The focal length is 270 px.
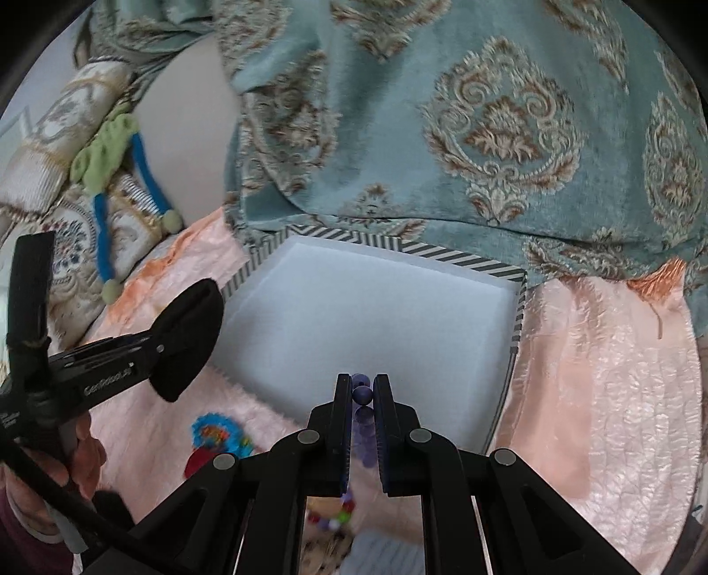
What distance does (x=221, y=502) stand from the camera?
0.148 ft

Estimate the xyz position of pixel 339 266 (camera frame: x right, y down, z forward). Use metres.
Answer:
(-0.022, -0.061, 0.345)

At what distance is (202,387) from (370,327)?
204 millimetres

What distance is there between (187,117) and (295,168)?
0.36 m

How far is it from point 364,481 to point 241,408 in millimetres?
141

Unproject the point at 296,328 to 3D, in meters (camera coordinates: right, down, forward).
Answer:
(-0.067, 0.016, 0.298)

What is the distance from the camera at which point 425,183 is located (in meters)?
0.32

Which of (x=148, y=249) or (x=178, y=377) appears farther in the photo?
(x=148, y=249)

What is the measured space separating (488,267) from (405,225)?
0.13 m

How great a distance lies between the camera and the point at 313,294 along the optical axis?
1.069ft

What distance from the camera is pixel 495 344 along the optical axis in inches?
9.25

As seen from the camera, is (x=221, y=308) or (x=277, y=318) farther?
(x=277, y=318)

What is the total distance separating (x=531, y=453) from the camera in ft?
0.50

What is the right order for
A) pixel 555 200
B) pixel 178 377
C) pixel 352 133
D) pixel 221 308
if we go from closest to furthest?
pixel 178 377, pixel 221 308, pixel 555 200, pixel 352 133

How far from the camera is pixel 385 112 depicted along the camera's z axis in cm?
29.1

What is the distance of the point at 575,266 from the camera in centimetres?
23.7

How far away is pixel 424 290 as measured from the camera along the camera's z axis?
29.4 centimetres

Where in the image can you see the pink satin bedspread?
[598, 398]
